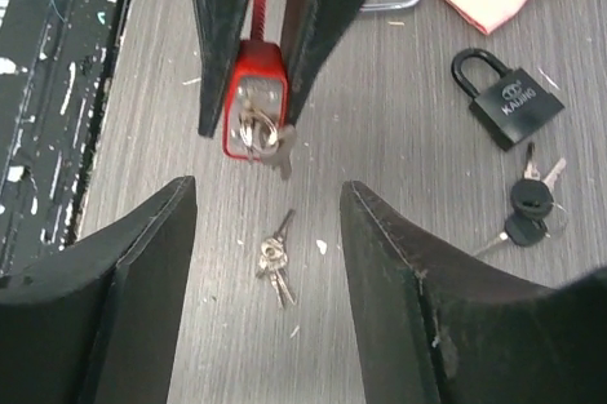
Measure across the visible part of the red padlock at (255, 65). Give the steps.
True span: about 1.7 cm
Edges: (237, 62), (284, 70)
Apparent span = sqrt((284 - 237)^2 + (70 - 62)^2) = 48 px
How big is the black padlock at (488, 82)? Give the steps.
True span: about 9.0 cm
Edges: (459, 53), (537, 130)
Apparent span = sqrt((537 - 459)^2 + (130 - 53)^2) = 110 px
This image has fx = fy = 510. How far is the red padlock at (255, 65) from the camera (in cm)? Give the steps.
Distance = focal length * true span / apparent span = 510 * 1.7 / 48 = 18.1 cm
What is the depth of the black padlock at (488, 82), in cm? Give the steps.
Distance = focal length * true span / apparent span = 510 * 9.0 / 110 = 41.7 cm
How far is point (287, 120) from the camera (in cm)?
18.3
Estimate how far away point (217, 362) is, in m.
0.366
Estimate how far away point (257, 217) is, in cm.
40.0
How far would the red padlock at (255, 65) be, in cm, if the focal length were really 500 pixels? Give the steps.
Distance = focal length * true span / apparent span = 500 * 1.7 / 48 = 17.7 cm
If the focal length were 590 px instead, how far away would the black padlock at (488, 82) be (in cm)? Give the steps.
Distance = focal length * true span / apparent span = 590 * 9.0 / 110 = 48.3 cm
